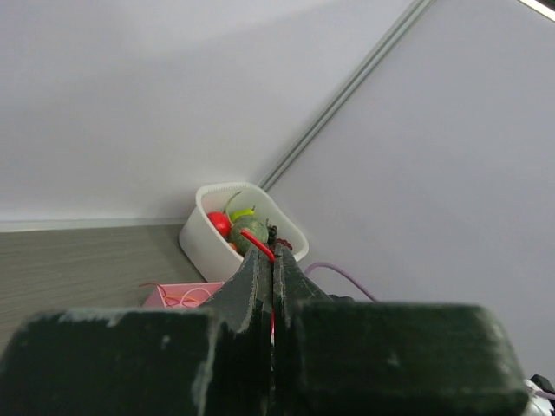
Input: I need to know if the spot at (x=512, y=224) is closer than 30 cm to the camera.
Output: no
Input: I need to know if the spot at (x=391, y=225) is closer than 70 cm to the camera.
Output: no
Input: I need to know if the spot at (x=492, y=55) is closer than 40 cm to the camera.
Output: no
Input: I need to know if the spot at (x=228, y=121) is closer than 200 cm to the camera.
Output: yes
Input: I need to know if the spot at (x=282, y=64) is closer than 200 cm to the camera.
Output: yes
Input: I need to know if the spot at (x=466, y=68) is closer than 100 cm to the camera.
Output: yes
